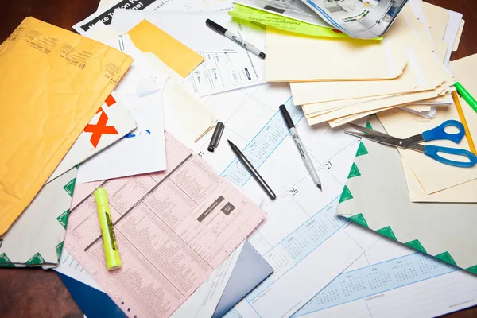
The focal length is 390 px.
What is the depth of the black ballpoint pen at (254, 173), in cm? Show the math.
Edge pixels: (226, 139), (275, 199)
Real size parallel to the image plane ≈ 14.6 cm
Size in the image = √((275 - 226)² + (199 - 139)²) = 77 px
Depth = focal length · real size / size in the image = 390 · 14.6 / 77 = 73.9 cm
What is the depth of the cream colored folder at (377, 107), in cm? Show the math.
Edge pixels: (312, 125), (447, 86)
Real size parallel to the image plane ≈ 26.8 cm
Size in the image = √((447 - 312)² + (125 - 86)²) = 141 px
Depth = focal length · real size / size in the image = 390 · 26.8 / 141 = 74.1 cm
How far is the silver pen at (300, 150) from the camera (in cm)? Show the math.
Edge pixels: (280, 104), (320, 190)
Real size parallel to the image plane ≈ 18.2 cm
Size in the image = √((320 - 280)² + (190 - 104)²) = 95 px
Depth = focal length · real size / size in the image = 390 · 18.2 / 95 = 74.7 cm
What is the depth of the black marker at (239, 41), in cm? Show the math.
Edge pixels: (205, 21), (265, 56)
Real size parallel to the image plane ≈ 15.7 cm
Size in the image = √((265 - 205)² + (56 - 21)²) = 69 px
Depth = focal length · real size / size in the image = 390 · 15.7 / 69 = 88.7 cm
